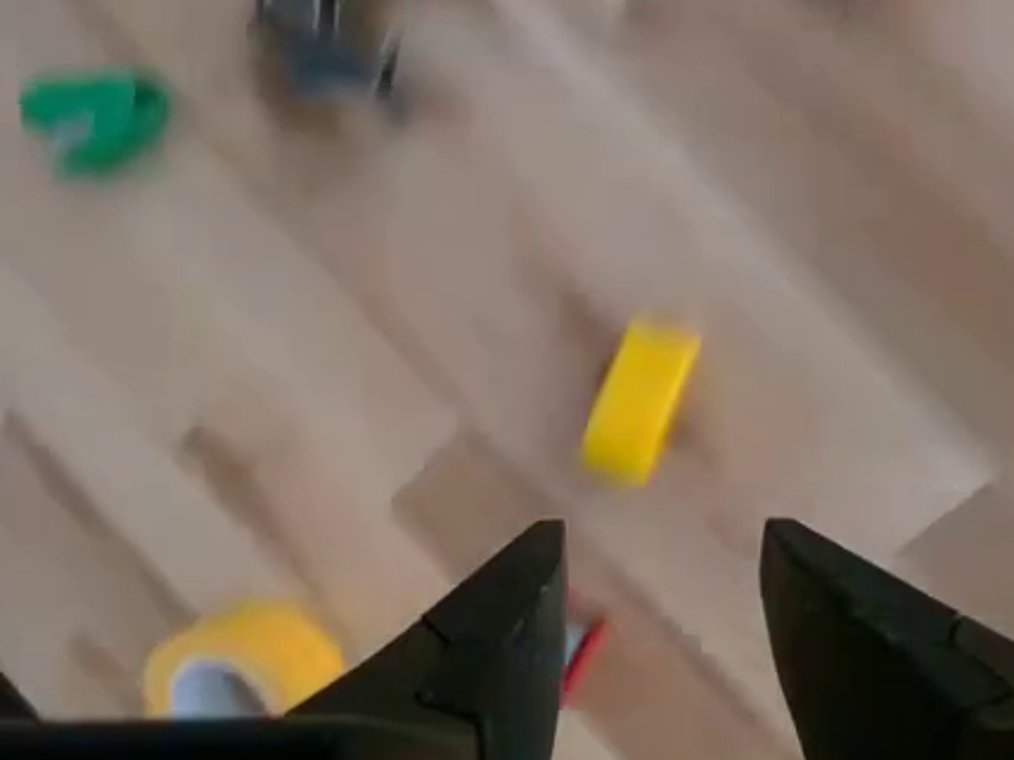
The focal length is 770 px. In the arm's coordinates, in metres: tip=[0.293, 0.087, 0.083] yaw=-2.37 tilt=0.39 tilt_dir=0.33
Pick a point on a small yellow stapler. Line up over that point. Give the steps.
Small yellow stapler: at (643, 396)
Going straight down, the gripper lands at: (770, 425)
Error right in the image: about -0.027 m
Error up in the image: about 0.010 m
Image right, in the arm's axes = (cos(yaw), sin(yaw)) = (cos(-2.37), sin(-2.37)) = (-0.717, -0.697)
Image up, in the arm's axes = (-sin(yaw), cos(yaw)) = (0.697, -0.717)
Move = error right * image right + error up * image up = -0.027 * (-0.717, -0.697) + 0.010 * (0.697, -0.717) = (0.026, 0.012) m
Target = tip + move = (0.293, 0.087) + (0.026, 0.012) = (0.319, 0.099) m
Distance to move = sqrt(0.026^2 + 0.012^2) = 0.029 m
Lined up already (within 0.02 m)? 0.029 >= 0.02, so no
